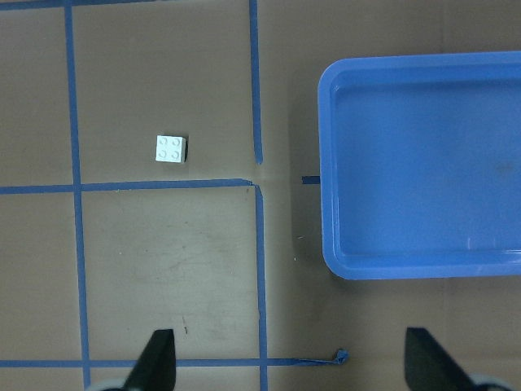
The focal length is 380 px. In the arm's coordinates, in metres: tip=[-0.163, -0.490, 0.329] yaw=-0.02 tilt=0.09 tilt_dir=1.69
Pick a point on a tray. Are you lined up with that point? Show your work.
Tray: pixel (420, 130)
Where the gripper would land: (277, 233)
Error right in the picture ~ 0.183 m
Error up in the picture ~ 0.129 m
Picture right, in the arm's axes = (cos(yaw), sin(yaw)) = (cos(-0.02), sin(-0.02)) = (1.000, -0.020)
Picture up, in the arm's axes = (-sin(yaw), cos(yaw)) = (0.020, 1.000)
Move = error right * picture right + error up * picture up = 0.183 * (1.000, -0.020) + 0.129 * (0.020, 1.000) = (0.186, 0.125) m
New position = tip + move = (-0.163, -0.490) + (0.186, 0.125) = (0.023, -0.365) m
Distance to move = sqrt(0.186**2 + 0.125**2) = 0.224 m
Lined up (within 0.02 m)? 0.224 >= 0.02, so no
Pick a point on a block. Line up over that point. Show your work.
Block: pixel (171, 148)
Where the gripper would land: (277, 233)
Error right in the picture ~ -0.133 m
Error up in the picture ~ 0.112 m
Picture right, in the arm's axes = (cos(yaw), sin(yaw)) = (cos(-0.02), sin(-0.02)) = (1.000, -0.020)
Picture up, in the arm's axes = (-sin(yaw), cos(yaw)) = (0.020, 1.000)
Move = error right * picture right + error up * picture up = -0.133 * (1.000, -0.020) + 0.112 * (0.020, 1.000) = (-0.131, 0.115) m
New position = tip + move = (-0.163, -0.490) + (-0.131, 0.115) = (-0.294, -0.375) m
Distance to move = sqrt((-0.131)**2 + 0.115**2) = 0.174 m
Lined up already (within 0.02 m)? 0.174 >= 0.02, so no
